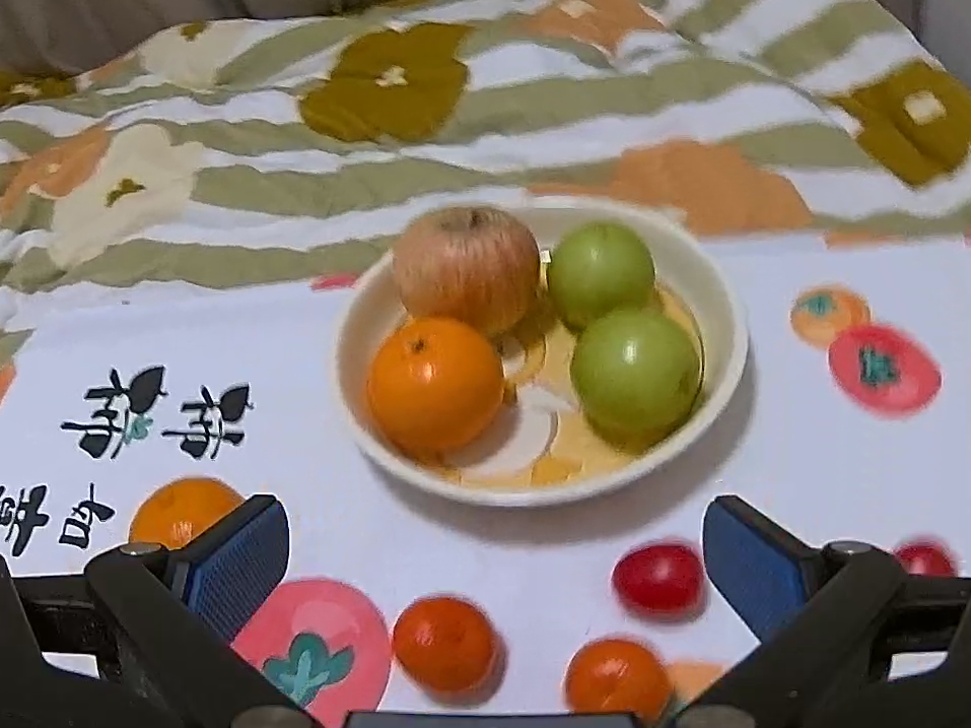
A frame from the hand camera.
With left and right reversed by mistake, which of the small orange located at x=436, y=383 or the apple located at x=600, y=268 would be picked as 'the one on the right'?
Options: the apple | the small orange
Answer: the small orange
If the items were numbered upward starting from the bottom of the picture, which of the apple or the small orange located at x=436, y=383 gets the larger number?
Options: the apple | the small orange
Answer: the apple
To switch this shot from landscape to portrait, suppose you rotate it a quarter turn to the right, clockwise. Would the small orange located at x=436, y=383 then sit above or below the apple?
Options: below | above
Answer: above
